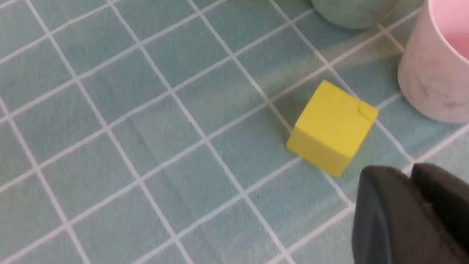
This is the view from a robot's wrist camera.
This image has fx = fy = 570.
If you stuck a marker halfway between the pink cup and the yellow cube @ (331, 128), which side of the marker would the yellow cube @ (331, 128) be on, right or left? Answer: Left
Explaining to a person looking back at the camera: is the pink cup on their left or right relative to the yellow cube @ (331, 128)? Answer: Left
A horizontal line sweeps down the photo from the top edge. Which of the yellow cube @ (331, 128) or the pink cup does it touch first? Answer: The pink cup
